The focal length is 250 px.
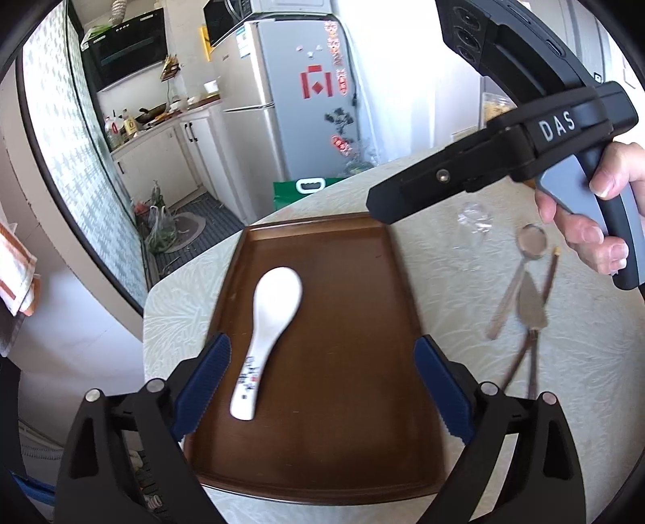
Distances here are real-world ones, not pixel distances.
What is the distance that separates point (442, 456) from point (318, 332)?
0.461 ft

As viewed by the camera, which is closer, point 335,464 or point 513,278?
point 335,464

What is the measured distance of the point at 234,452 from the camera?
13.7 centimetres

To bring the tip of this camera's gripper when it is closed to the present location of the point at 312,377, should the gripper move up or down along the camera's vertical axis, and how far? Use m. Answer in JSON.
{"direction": "down", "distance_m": 0.050}

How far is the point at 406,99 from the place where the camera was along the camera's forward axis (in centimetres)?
71.5

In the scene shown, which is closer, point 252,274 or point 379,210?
point 379,210

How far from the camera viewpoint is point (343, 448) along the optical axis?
0.14 meters

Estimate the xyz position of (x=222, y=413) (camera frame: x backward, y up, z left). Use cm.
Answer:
(-15.9, -11.5, 7.7)

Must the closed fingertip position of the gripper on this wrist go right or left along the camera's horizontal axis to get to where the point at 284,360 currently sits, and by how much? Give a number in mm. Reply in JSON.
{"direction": "left", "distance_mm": 29}

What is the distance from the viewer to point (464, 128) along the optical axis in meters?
1.03

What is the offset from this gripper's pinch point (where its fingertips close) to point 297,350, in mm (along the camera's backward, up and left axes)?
(-65, -34, 19)

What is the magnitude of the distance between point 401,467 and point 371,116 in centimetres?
107.3

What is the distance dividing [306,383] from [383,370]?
0.06m

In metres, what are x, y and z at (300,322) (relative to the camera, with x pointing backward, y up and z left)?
(-0.214, -0.049, 0.017)

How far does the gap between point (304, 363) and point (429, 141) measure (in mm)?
1059

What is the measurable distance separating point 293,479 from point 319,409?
0.06 metres

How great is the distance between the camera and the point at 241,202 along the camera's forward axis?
4.101 ft

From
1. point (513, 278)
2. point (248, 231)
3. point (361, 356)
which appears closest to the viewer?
point (361, 356)

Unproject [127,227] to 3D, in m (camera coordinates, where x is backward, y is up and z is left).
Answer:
(-1.095, 0.227, 1.114)

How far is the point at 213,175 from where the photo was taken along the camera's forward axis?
1.33m

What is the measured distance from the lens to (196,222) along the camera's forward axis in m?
1.56

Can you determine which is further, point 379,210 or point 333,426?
point 333,426

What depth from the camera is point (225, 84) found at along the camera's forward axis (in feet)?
2.39

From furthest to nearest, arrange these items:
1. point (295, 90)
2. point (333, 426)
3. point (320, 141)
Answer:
point (320, 141), point (295, 90), point (333, 426)

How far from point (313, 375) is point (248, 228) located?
197mm

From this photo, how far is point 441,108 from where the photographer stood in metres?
0.83

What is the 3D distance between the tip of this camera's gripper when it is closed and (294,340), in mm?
80
